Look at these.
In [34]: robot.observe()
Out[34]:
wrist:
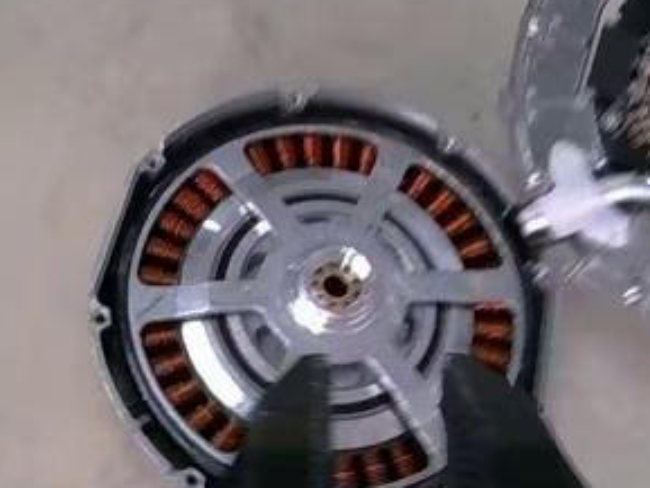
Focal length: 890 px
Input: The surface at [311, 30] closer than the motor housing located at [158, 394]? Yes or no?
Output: no
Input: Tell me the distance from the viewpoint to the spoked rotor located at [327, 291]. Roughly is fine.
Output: 17 cm
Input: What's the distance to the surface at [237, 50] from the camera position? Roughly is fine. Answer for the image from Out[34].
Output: 23 cm
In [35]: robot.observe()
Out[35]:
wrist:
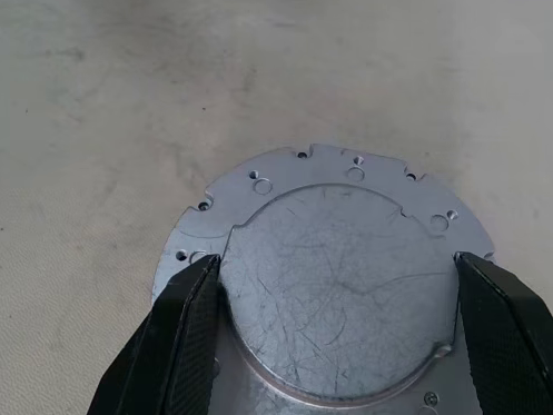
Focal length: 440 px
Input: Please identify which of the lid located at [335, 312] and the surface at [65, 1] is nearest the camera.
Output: the lid located at [335, 312]
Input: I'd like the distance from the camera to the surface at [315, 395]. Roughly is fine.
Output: 9 cm
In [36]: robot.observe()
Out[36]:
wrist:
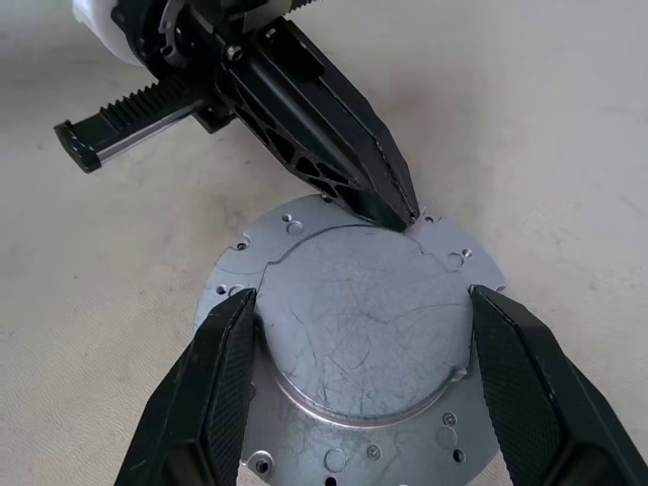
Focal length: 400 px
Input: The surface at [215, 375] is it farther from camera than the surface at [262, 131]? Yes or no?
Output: no
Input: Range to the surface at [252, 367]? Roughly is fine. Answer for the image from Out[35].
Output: 9 cm
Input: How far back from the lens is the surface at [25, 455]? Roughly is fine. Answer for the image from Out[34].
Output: 18 cm
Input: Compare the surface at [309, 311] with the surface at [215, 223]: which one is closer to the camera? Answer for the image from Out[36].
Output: the surface at [309, 311]
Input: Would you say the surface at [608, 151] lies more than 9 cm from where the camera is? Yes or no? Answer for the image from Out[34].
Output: yes
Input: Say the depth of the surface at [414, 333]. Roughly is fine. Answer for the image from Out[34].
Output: 17 cm
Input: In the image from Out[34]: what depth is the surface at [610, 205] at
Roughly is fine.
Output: 17 cm
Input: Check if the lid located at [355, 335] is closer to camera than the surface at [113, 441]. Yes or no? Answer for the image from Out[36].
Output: yes
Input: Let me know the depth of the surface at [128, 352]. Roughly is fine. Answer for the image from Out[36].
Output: 15 cm
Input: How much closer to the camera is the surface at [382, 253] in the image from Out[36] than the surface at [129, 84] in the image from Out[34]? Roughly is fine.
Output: 10 cm
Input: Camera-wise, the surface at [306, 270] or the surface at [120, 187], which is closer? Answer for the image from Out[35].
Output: the surface at [306, 270]
